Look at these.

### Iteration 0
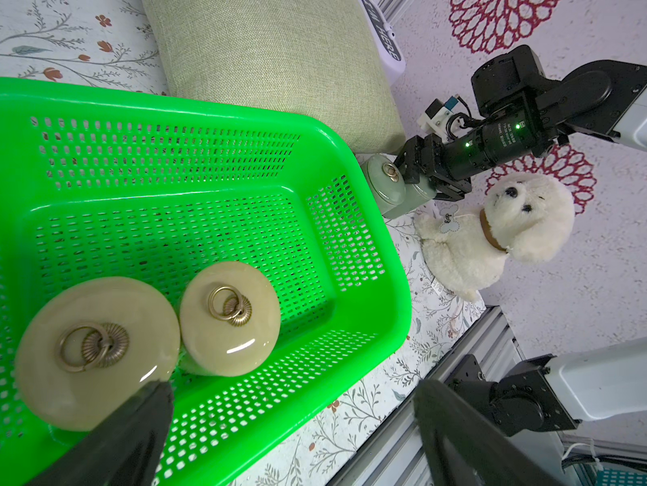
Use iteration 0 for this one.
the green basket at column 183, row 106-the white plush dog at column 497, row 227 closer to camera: The green basket.

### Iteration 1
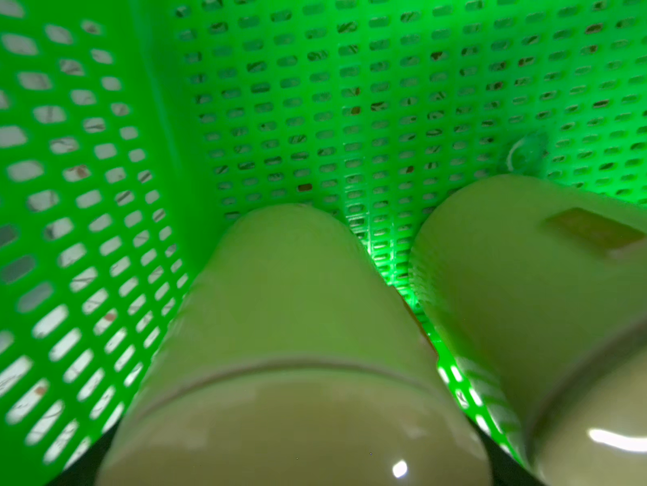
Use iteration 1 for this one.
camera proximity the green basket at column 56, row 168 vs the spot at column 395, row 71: The green basket at column 56, row 168.
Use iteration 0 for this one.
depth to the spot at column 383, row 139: 433 mm.
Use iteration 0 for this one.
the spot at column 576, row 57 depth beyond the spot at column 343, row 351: 227 mm.
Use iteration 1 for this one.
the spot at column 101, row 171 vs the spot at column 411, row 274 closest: The spot at column 101, row 171.
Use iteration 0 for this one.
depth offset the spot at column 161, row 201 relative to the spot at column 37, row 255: 75 mm.
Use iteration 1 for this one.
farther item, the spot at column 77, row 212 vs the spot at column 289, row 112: The spot at column 289, row 112.
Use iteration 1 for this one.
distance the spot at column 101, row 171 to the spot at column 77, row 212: 15 mm.
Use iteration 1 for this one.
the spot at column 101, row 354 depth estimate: 78 mm.
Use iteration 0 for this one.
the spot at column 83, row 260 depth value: 221 mm.
